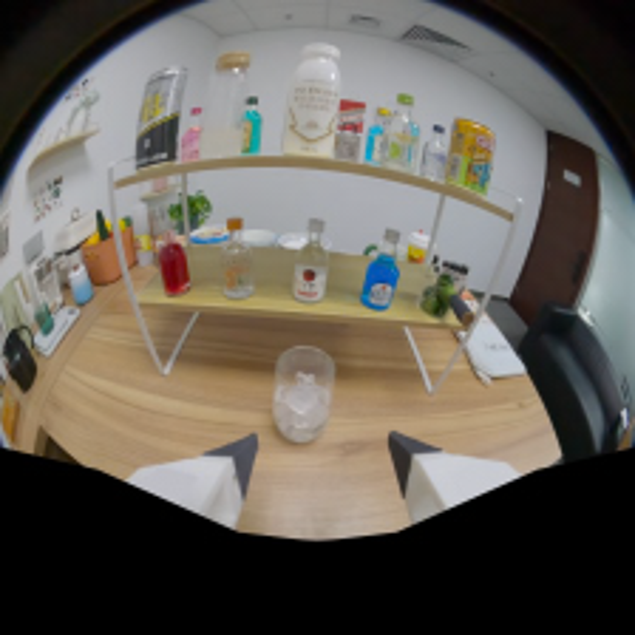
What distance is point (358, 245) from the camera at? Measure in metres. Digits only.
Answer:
2.097
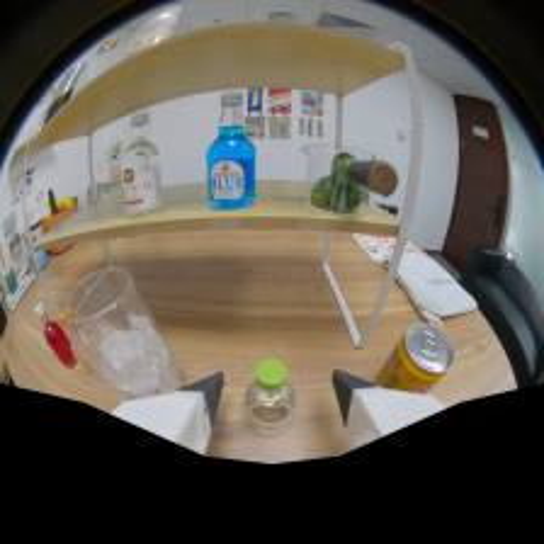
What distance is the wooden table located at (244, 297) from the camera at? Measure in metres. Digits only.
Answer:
0.320
